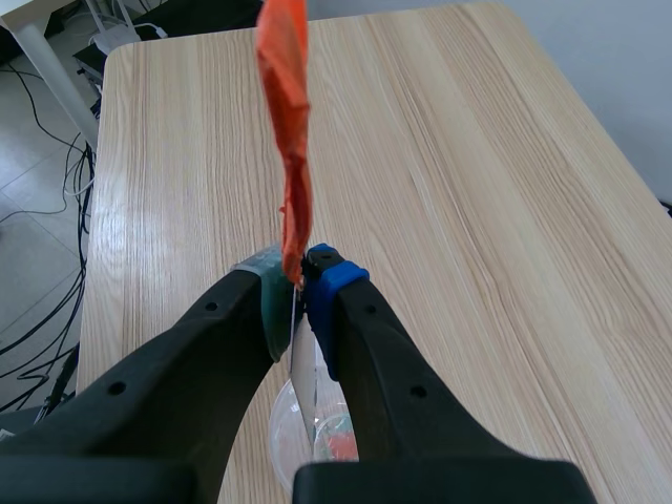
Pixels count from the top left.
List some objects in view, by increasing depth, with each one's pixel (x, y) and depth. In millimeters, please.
1. white power adapter: [108, 40]; 1155 mm
2. black cable: [77, 179]; 1525 mm

